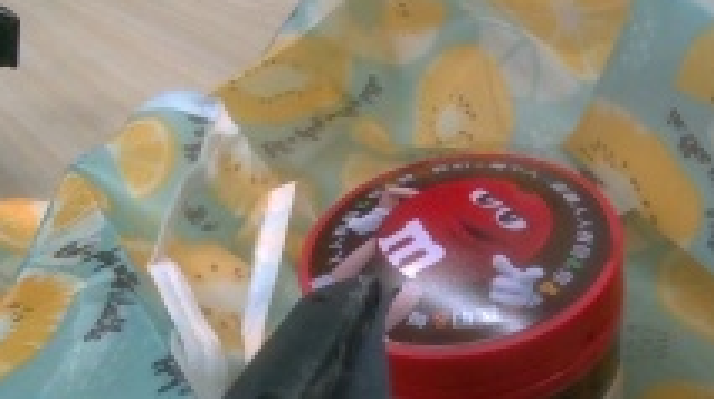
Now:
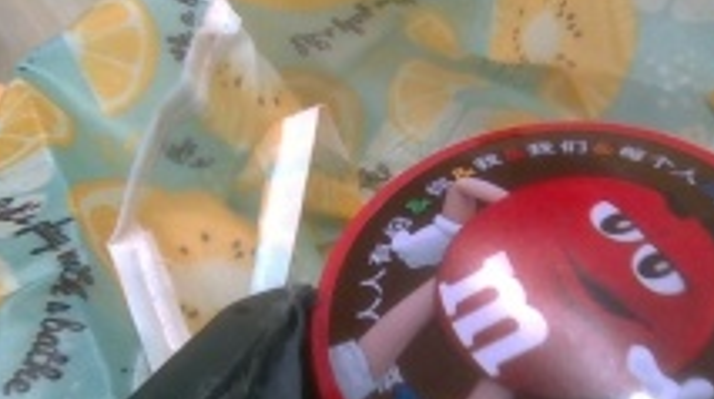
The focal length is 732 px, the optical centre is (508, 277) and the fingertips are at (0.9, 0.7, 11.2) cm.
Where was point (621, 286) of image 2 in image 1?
[489, 228]
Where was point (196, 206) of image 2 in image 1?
[206, 250]
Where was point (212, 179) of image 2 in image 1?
[217, 236]
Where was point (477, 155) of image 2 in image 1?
[400, 176]
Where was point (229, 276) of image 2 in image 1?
[233, 290]
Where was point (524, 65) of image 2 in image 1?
[439, 145]
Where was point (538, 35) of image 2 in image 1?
[446, 121]
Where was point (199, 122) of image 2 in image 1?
[210, 192]
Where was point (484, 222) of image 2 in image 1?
[405, 207]
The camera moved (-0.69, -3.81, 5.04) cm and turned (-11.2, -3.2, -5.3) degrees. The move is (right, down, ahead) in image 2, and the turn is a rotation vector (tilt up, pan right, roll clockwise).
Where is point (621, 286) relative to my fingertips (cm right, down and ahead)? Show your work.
In image 1: (489, 228)
Lens distortion: small
Without the rotation = (489, 228) rotated by (11.2, 3.2, 5.3) degrees = (542, 81)
Parallax in y = 81 - 286 = -205 px
Pixels from centre = 81 - 277 = -196 px
Depth = (focal length * move down - pixels from centre * move ahead) / parallax = (732 * (-3.81) - (-196) * 5.04) / (-205) = (-2788.92 - (-987.84)) / (-205) = -1801.08 / (-205) = 8.8 cm
Right of the camera = (x - centre x) * depth / focal length = (621 - 508) * 8.8 / 732 = 1.4 cm
Down from the camera = (y - centre y) * depth / focal length = (286 - 277) * 8.8 / 732 = 0.1 cm
Offset = (right, down, depth) - fingertips = (1.4, 0.1, 8.8) - (0.9, 0.7, 11.2) = (0.5, -0.6, -2.4) cm
Between the fingers? maybe
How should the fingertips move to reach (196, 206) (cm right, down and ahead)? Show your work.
In image 1: (206, 250)
Lens distortion: small
Without the rotation = (206, 250) rotated by (11.2, 3.2, 5.3) degrees = (255, 80)
Parallax in y = 80 - 206 = -126 px
Pixels from centre = 80 - 277 = -197 px
Depth = (focal length * move down - pixels from centre * move ahead) / parallax = (732 * (-3.81) - (-197) * 5.04) / (-126) = (-2788.92 - (-992.88)) / (-126) = -1796.04 / (-126) = 14.3 cm
Right of the camera = (x - centre x) * depth / focal length = (196 - 508) * 14.3 / 732 = -6.1 cm
Down from the camera = (y - centre y) * depth / focal length = (206 - 277) * 14.3 / 732 = -1.4 cm
Offset = (right, down, depth) - fingertips = (-6.1, -1.4, 14.3) - (0.9, 0.7, 11.2) = (-7.0, -2.1, 3.1) cm
Between the fingers? no
